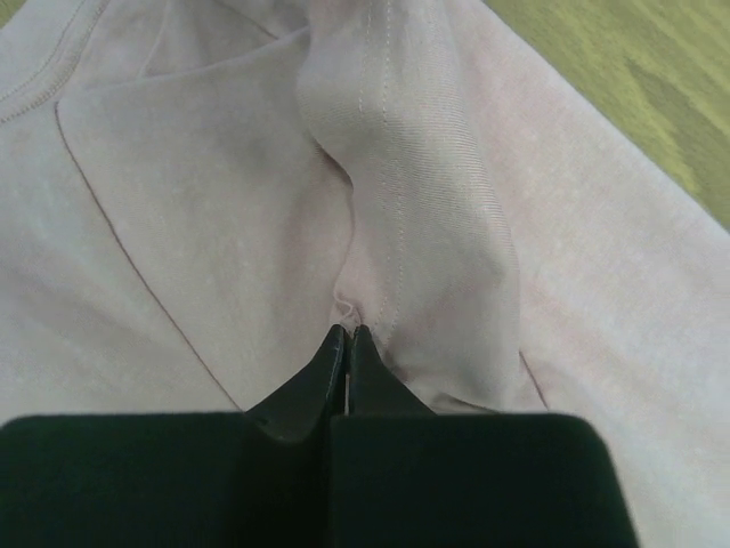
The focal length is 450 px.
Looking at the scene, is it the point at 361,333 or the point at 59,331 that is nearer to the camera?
the point at 361,333

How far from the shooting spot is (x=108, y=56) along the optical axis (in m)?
0.167

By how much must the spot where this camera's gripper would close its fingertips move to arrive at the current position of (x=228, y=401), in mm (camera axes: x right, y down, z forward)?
(-45, 26, 13)

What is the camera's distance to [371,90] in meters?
0.125

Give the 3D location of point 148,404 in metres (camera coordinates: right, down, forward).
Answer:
(-0.081, 0.047, 0.164)

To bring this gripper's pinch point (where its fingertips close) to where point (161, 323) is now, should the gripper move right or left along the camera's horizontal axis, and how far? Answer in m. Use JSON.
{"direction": "left", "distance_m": 0.070}

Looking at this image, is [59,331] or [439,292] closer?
[439,292]

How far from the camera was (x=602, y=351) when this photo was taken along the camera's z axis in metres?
0.155

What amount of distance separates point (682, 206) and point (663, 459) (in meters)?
0.089

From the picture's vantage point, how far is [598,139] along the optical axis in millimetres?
157

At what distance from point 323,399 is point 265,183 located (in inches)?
3.93

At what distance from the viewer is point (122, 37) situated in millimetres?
167

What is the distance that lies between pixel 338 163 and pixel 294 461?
12.8 centimetres

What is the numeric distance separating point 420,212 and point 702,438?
0.416 ft

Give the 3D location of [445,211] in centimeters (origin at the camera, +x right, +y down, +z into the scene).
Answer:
(2.2, -1.9, 12.9)

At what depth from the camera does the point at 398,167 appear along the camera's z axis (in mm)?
132

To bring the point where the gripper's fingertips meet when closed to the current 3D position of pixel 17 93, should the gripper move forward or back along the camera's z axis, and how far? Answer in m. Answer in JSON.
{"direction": "forward", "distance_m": 0.019}

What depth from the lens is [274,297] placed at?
0.532ft

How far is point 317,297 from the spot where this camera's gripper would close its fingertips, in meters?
0.021

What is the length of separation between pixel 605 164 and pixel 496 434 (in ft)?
0.502

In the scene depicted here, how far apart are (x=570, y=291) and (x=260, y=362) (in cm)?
11.3

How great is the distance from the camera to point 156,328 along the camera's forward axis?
0.164 metres

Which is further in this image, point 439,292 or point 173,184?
point 173,184

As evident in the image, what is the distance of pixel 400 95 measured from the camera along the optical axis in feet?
0.406

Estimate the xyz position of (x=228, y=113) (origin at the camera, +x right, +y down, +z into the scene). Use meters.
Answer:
(-0.051, -0.060, 0.164)
